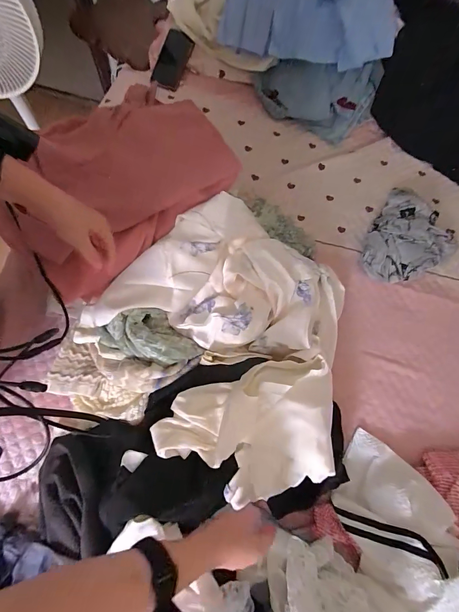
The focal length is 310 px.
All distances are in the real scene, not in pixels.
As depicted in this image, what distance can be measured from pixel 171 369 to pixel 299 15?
95.6 centimetres

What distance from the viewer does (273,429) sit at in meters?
0.495

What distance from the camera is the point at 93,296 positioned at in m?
0.559

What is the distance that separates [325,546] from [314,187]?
748mm

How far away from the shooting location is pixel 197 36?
2.812 ft

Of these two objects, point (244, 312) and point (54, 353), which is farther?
point (54, 353)

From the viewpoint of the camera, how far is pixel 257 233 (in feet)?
2.009

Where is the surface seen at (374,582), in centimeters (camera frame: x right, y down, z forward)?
(22.0, 42.1, 47.8)

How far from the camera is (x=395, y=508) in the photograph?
1.649 feet

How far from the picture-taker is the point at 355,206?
79.5 centimetres

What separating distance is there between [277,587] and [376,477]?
0.760 feet

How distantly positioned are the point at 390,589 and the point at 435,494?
156 mm

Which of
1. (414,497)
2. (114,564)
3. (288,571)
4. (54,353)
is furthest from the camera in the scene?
(54,353)

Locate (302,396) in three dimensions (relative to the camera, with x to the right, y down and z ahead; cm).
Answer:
(11.6, 14.4, 49.9)

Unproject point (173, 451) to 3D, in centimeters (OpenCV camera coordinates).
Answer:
(-8.3, 21.4, 46.2)

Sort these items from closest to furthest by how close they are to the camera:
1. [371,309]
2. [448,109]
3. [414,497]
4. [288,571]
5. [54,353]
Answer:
[288,571] < [414,497] < [54,353] < [371,309] < [448,109]

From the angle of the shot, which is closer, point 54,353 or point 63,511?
point 63,511

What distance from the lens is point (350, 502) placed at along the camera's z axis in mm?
532

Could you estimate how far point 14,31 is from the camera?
0.678 metres

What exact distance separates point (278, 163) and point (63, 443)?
762mm

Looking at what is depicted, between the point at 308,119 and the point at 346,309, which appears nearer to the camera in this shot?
the point at 346,309

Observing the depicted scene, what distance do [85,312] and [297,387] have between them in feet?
1.345

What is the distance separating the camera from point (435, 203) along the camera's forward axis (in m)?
0.811
